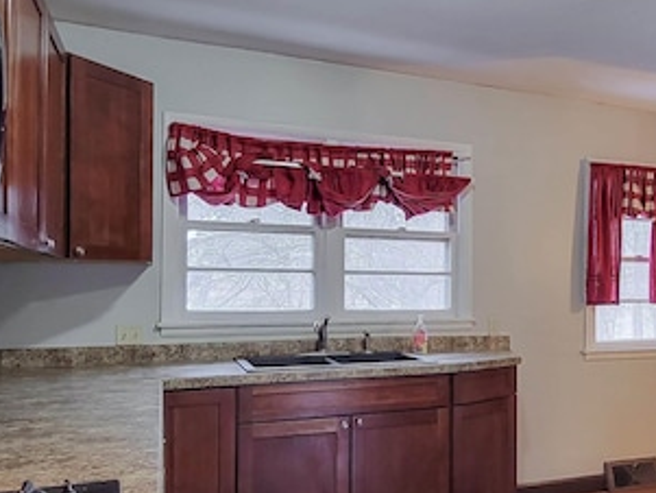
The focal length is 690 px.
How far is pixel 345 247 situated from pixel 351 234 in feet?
0.27

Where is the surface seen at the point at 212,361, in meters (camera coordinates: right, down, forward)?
(-0.53, 0.56, 3.57)

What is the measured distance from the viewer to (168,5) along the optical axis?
126 inches

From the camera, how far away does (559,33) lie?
3.14 meters

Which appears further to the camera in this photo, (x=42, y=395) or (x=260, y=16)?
(x=260, y=16)

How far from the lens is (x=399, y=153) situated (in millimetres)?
3866

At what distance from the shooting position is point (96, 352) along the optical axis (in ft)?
11.5

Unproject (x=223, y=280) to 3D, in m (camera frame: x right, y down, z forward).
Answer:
(-0.50, 0.18, 3.75)

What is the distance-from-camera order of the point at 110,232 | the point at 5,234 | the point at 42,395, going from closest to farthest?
the point at 5,234, the point at 42,395, the point at 110,232

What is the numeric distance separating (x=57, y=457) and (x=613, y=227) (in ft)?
11.5

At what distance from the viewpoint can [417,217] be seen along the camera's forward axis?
402cm

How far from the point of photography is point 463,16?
9.93ft

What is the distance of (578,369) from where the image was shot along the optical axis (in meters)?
4.14

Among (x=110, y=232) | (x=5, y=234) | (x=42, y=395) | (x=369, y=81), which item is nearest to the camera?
(x=5, y=234)

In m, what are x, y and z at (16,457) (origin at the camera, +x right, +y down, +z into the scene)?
(-0.66, 0.46, 1.68)

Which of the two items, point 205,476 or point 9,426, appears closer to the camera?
point 9,426

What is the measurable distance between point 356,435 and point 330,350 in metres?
0.62

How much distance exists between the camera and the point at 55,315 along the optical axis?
3.51 metres

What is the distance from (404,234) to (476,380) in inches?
39.9

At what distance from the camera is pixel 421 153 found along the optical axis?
12.8 ft

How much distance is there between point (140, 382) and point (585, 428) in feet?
8.88

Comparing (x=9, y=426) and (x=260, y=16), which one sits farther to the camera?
(x=260, y=16)

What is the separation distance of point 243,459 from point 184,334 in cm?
84
